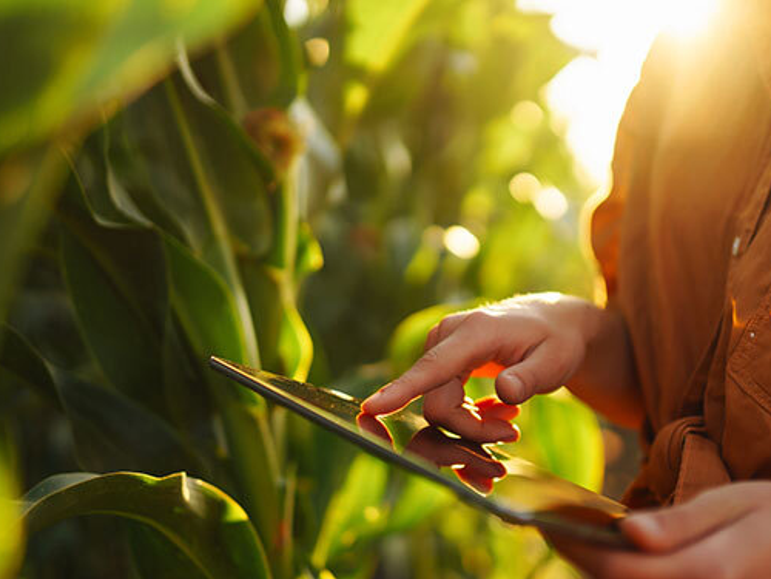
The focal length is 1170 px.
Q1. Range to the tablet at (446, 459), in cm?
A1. 59.3 cm

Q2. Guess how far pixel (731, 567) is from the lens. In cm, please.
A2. 51.5 cm

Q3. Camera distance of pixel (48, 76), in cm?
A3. 38.6 cm

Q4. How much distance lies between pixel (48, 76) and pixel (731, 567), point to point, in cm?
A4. 33.7 cm

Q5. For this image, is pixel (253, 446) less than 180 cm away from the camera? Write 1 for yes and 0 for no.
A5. 1

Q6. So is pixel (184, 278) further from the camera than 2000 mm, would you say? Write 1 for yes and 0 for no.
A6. 0

